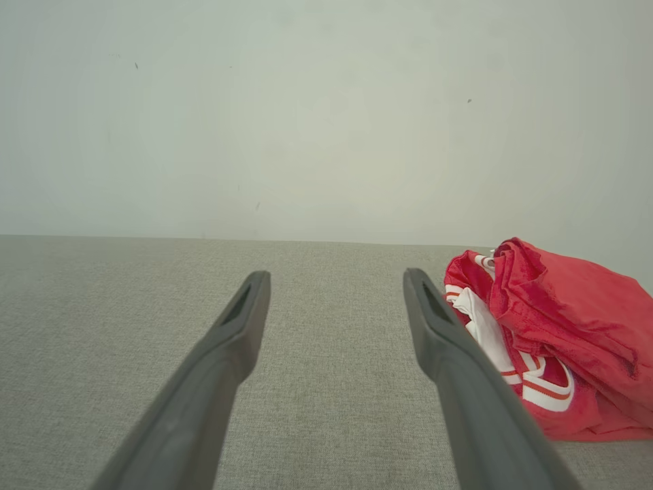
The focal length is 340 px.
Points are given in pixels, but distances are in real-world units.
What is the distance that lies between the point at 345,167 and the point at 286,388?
483 mm

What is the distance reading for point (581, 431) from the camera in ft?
0.66

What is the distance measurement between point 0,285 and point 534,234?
33.13 inches

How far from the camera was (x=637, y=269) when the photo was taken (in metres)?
0.67

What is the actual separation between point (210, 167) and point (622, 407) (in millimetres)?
682

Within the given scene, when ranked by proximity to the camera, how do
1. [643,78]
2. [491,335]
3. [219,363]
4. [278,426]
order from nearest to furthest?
[219,363], [278,426], [491,335], [643,78]

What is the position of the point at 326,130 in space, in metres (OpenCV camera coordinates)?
(0.001, -0.209, 0.627)

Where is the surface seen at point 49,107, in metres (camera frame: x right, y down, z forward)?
(-0.508, -0.253, 0.643)

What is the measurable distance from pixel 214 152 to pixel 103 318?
416 mm

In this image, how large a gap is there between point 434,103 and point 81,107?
0.64m

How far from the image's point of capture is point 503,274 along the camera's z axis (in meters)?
0.26

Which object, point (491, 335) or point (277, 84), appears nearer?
point (491, 335)

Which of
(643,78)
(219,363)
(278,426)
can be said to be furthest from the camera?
(643,78)

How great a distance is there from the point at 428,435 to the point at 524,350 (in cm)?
9.4

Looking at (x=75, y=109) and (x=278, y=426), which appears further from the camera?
(x=75, y=109)

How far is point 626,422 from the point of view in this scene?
203 mm

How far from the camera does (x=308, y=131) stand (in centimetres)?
63.0

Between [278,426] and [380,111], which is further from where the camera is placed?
[380,111]

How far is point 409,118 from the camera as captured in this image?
0.61 metres

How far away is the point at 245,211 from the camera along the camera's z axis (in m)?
0.69

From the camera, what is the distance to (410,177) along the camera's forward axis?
64.5 centimetres

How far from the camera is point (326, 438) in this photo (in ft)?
0.69

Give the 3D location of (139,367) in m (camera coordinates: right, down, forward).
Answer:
(-0.149, 0.098, 0.265)
